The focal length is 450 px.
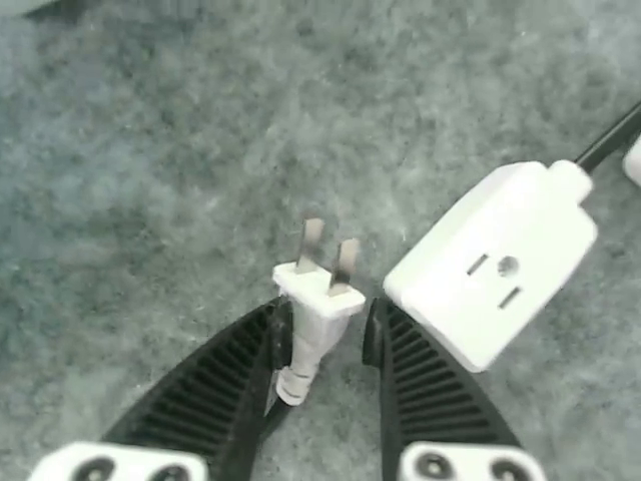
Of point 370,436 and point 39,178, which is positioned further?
point 370,436

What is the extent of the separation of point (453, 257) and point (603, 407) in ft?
0.26

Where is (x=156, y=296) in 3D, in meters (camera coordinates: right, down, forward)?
(-0.049, 0.015, 0.127)

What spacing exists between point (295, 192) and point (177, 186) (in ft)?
0.11

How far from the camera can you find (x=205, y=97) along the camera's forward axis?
0.390ft

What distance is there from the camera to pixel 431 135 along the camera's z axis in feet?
0.40

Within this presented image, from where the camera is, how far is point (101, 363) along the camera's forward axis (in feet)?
0.42

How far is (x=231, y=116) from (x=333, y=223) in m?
0.04

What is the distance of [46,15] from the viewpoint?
11.4 cm

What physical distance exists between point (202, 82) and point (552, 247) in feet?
0.33

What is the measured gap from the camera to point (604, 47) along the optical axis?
0.402 ft

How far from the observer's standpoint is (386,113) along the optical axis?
12.2 cm

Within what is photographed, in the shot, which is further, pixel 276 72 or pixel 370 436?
pixel 370 436

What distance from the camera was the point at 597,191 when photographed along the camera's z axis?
0.13 meters

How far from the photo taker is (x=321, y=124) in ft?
0.40

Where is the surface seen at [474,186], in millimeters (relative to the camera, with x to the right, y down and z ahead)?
(41, -15, 127)
